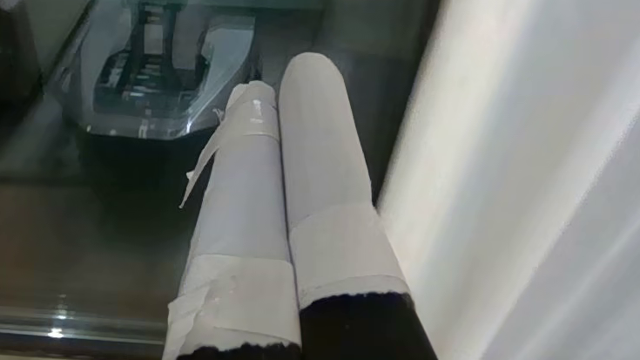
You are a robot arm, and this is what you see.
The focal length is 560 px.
How far away does the point at (590, 323) sit from the point where this was shot in cm?
104.5
what is distance of the point at (131, 242) to the camera
Answer in cm.
104.1
What's the distance to the point at (26, 302) from the camera position in cm?
119.3
I want the one farther from the camera, the point at (110, 337) or the point at (584, 324).
point at (110, 337)
What is the distance between the camera and the point at (33, 357) in cm?
125.2
Based on this photo, what's the distance between the point at (110, 337) and the point at (68, 251) in cm?
28.2
Is the point at (68, 251) in excess of 70 cm from the lens? Answer yes or no.
yes
Give the 3D distance separating the point at (33, 357) and the point at (26, 302). Answer in cm.
15.2
